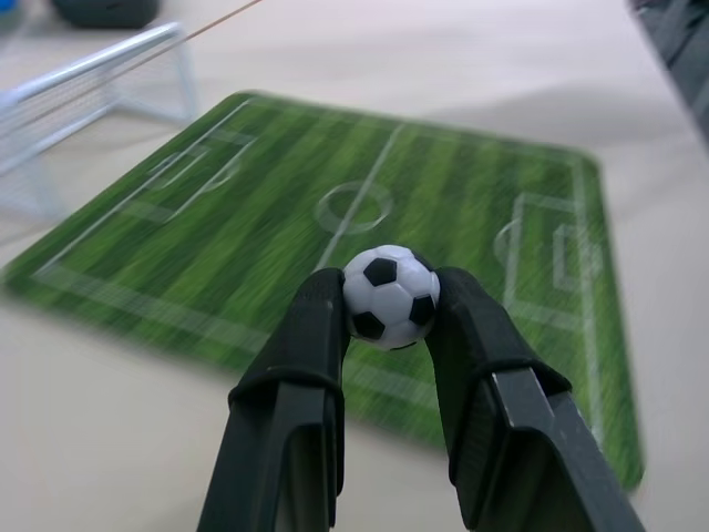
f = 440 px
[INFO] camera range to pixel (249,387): 6.3 centimetres
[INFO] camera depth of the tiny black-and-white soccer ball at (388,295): 8.5 centimetres
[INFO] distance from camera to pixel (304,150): 25.5 centimetres
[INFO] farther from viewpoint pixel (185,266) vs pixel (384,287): pixel (185,266)
